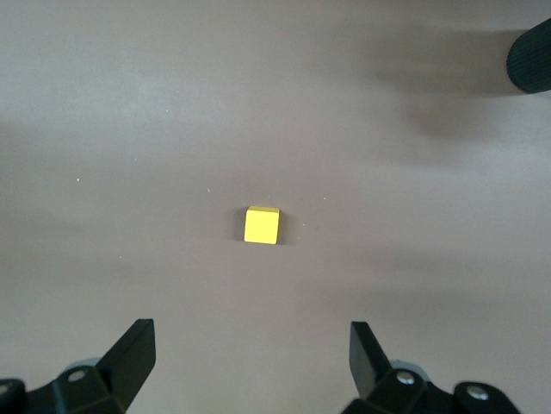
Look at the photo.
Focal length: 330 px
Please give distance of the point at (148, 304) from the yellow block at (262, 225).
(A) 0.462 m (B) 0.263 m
B
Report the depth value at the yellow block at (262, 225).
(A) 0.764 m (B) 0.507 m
B
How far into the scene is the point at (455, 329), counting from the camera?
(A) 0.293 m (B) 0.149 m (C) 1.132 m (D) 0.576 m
D
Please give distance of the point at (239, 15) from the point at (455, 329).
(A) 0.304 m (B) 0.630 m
B
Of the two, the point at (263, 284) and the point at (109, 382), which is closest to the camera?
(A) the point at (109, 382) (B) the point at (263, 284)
A
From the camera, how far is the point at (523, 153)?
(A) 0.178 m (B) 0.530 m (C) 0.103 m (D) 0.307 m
B
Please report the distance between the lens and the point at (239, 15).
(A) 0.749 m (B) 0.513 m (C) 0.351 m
B
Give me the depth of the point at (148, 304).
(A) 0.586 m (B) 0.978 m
A
